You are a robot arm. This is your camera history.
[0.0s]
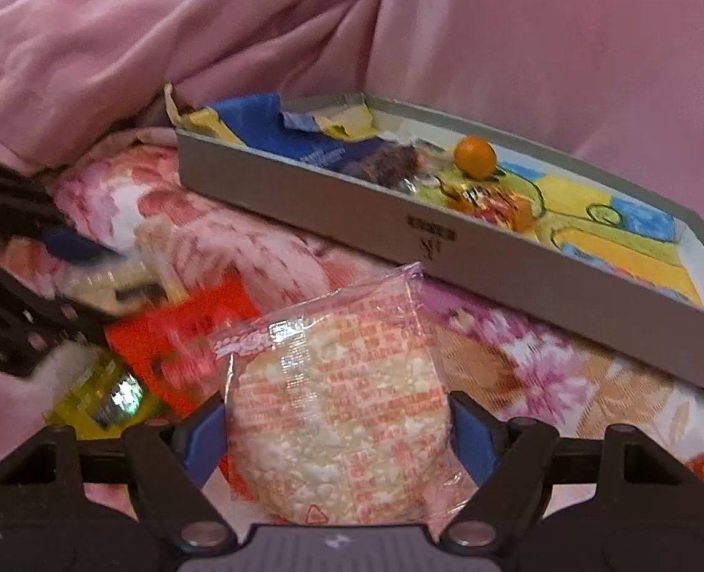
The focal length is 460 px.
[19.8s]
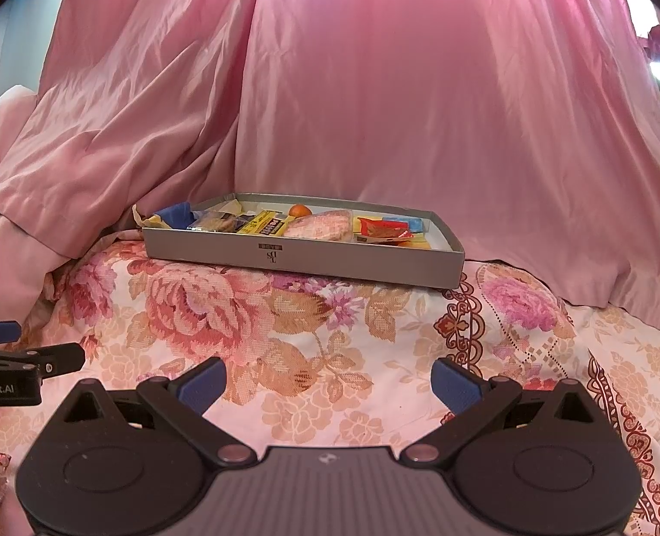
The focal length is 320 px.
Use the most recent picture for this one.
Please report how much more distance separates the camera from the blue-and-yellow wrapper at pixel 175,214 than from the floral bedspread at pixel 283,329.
approx. 9.0 centimeters

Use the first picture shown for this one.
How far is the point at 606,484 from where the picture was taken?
approx. 6.3 centimeters

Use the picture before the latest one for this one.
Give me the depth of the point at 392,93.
approx. 41.8 centimeters

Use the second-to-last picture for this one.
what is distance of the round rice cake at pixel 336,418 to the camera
approx. 12.1 centimeters

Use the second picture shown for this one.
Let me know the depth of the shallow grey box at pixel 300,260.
approx. 29.5 centimeters

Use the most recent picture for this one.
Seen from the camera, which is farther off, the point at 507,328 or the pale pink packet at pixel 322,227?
the pale pink packet at pixel 322,227

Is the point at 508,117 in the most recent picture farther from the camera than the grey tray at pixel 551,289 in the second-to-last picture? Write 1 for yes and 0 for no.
1

